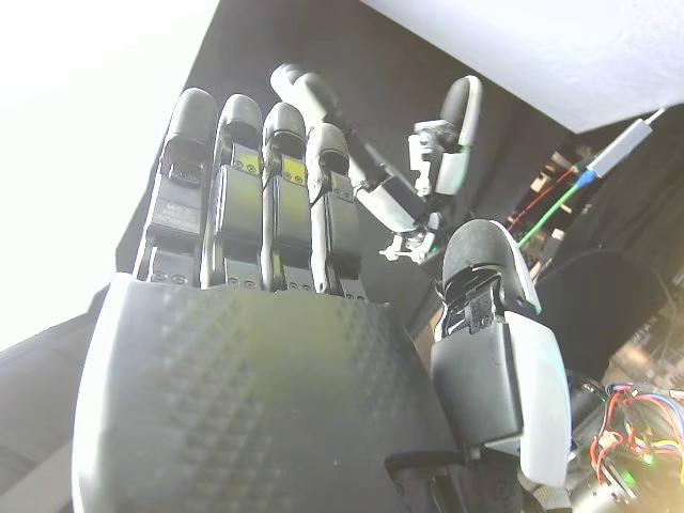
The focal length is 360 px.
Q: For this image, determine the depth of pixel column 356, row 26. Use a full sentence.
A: The camera is separated from pixel column 356, row 26 by 679 millimeters.
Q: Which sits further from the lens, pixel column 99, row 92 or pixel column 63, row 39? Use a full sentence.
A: Looking at pixel column 63, row 39 and pixel column 99, row 92, the one further back is pixel column 99, row 92.
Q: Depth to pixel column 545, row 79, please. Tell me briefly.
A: The camera depth at pixel column 545, row 79 is 625 millimeters.
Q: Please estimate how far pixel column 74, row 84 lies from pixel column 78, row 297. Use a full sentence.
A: The direct distance between pixel column 74, row 84 and pixel column 78, row 297 works out to 366 millimeters.
